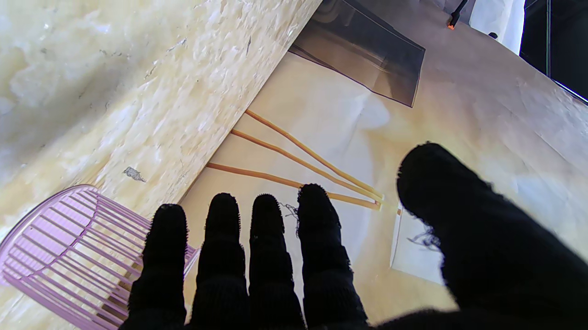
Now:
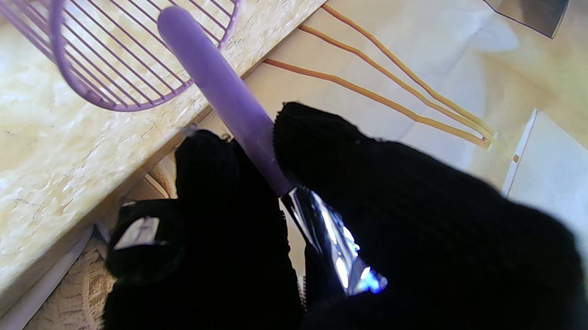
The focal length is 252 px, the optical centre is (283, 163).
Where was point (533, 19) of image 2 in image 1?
[398, 93]
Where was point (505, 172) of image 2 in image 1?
[393, 225]
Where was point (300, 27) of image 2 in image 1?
[232, 132]
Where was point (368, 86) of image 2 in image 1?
[291, 176]
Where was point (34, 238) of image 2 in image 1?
out of view
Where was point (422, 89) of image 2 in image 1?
[329, 170]
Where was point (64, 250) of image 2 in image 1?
out of view
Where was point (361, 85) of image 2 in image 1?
[285, 176]
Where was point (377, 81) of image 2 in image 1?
[296, 171]
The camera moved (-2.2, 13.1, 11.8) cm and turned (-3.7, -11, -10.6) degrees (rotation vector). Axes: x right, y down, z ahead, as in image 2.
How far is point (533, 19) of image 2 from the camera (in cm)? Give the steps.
Match in image 1: (398, 93)
Lens distortion: too large to triangulate
Depth by eye ≈ 49.0 cm
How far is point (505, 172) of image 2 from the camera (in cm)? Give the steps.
Match in image 1: (393, 225)
Lens distortion: small
Corrected for the turn = (393, 225) rotated by (3.7, 11, 10.6) degrees = (440, 239)
Disparity in y = 239 - 172 = 67 px
Pixels from centre = 239 - 163 = 76 px
Depth = (focal length · move down - pixels from centre · move ahead) / disparity = (252 · 13.1 - 76 · 11.8) / 67 = (3301.2 - 896.8) / 67 = 2404.4 / 67 = 35.9 cm
